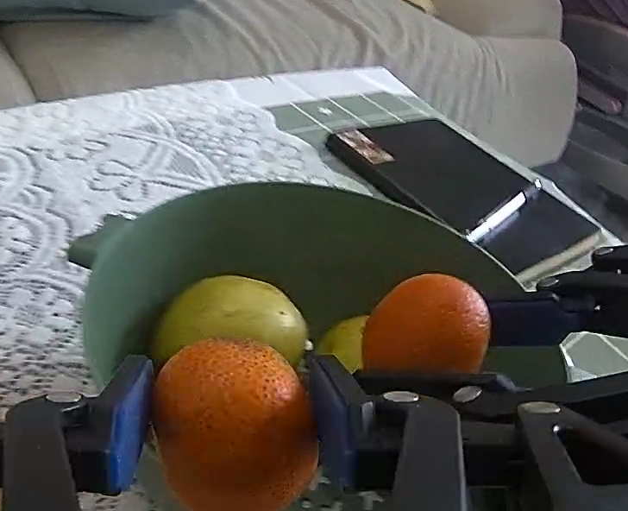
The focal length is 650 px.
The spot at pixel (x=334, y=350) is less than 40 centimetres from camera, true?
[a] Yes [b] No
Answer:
[a] Yes
